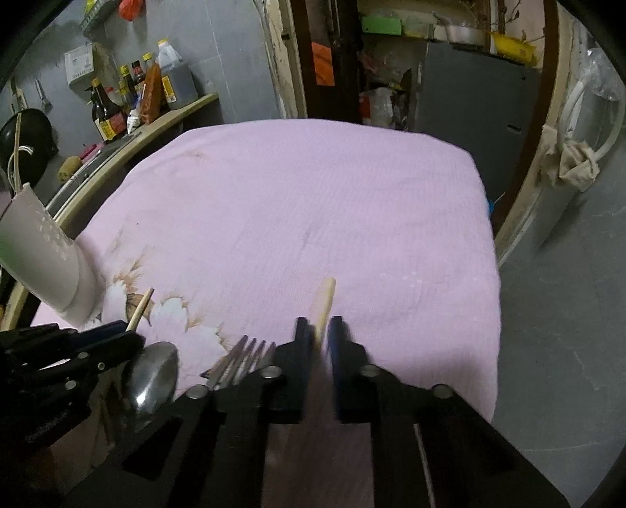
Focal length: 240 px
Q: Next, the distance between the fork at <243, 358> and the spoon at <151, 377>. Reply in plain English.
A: Straight-line distance, the fork at <243, 358> to the spoon at <151, 377>: 6.3 cm.
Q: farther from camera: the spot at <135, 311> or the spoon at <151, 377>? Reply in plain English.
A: As for the spot at <135, 311> and the spoon at <151, 377>, the farther away is the spot at <135, 311>.
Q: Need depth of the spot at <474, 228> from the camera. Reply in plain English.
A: The distance from the camera to the spot at <474, 228> comes out to 15.6 cm.
